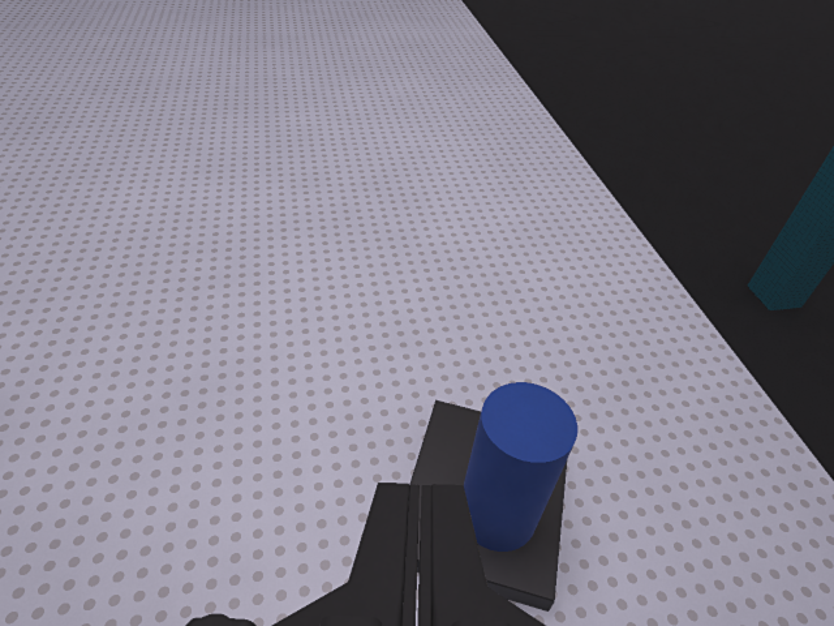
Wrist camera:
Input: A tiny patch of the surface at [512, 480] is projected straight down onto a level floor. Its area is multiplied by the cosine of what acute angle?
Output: Around 90 deg
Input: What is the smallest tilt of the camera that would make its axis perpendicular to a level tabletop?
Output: Around 46 deg
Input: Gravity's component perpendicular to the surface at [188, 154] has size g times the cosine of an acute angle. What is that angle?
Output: Around 0 deg
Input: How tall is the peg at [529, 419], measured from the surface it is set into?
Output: Around 6.1 centimeters
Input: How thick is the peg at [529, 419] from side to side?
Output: Around 3.0 centimeters
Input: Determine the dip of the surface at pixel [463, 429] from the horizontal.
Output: Around 0 deg
